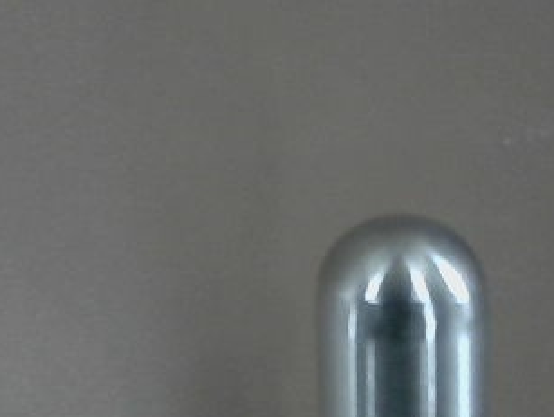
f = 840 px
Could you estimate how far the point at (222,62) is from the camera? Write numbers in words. Nineteen centimetres
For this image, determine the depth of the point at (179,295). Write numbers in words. Twenty-one centimetres
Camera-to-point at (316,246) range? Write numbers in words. Twenty centimetres
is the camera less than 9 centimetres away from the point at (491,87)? No
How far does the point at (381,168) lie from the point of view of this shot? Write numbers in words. Nineteen centimetres
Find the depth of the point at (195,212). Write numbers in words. Twenty centimetres
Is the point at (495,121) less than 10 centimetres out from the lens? No
